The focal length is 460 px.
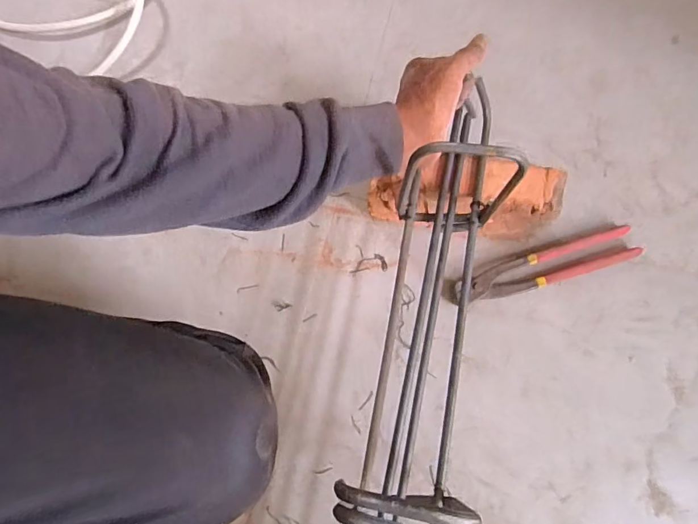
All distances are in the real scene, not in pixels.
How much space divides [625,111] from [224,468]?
61.1 centimetres

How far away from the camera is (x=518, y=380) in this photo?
485 millimetres

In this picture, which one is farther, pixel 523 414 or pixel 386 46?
pixel 386 46

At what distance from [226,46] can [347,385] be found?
46.6 centimetres

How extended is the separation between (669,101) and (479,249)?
0.321 m

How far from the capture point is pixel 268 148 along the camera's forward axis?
0.311 meters

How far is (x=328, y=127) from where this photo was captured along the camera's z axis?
345 mm

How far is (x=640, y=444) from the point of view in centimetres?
46.7

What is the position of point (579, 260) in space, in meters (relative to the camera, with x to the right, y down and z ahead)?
(0.259, -0.002, 0.513)

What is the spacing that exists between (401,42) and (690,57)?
0.380m

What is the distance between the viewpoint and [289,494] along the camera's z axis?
1.486ft

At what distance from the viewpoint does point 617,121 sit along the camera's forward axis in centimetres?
57.6

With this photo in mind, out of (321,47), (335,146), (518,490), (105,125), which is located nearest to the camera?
(105,125)

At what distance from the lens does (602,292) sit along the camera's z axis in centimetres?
51.1

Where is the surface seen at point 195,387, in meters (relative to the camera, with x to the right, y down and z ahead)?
(-0.100, 0.081, 0.296)

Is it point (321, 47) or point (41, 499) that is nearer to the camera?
point (41, 499)

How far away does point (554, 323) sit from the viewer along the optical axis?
50.3 centimetres

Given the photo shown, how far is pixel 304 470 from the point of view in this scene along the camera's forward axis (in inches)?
18.15

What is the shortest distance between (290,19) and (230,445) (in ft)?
1.842

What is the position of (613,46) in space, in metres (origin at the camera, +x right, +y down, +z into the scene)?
(0.359, -0.292, 0.619)

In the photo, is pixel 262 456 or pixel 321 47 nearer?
pixel 262 456

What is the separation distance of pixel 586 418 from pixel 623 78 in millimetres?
436

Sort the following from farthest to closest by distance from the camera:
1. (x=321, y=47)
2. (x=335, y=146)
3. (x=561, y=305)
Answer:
(x=321, y=47) → (x=561, y=305) → (x=335, y=146)
